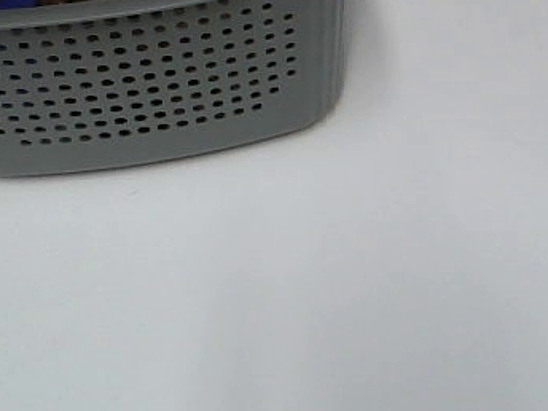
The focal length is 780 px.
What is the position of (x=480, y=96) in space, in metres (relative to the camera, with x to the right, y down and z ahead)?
(0.130, -0.068, 0.486)

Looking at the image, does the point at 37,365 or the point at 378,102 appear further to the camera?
the point at 378,102

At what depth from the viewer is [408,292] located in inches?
16.36

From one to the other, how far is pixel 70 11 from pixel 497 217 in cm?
25.0

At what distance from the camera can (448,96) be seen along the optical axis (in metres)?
0.488

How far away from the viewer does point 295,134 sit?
0.479 m

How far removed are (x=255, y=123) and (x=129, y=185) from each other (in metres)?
0.083

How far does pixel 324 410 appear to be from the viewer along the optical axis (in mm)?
385

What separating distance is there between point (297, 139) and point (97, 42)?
0.473 ft

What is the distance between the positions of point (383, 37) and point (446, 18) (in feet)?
0.156

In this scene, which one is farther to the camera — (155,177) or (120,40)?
(155,177)

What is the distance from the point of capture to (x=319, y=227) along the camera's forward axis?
0.441 metres

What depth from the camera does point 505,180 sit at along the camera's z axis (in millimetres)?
450

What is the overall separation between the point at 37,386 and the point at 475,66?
1.047ft

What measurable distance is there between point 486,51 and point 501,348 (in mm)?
206

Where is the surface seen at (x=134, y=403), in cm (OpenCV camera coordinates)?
(-6.7, 9.4, 39.4)

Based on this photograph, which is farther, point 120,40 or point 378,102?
point 378,102

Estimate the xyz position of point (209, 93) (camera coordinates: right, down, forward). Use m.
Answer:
(-0.035, -0.061, 0.425)

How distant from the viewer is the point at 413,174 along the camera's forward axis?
0.457 m

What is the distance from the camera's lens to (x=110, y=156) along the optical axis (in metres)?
0.458

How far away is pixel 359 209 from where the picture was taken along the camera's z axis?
44.6cm
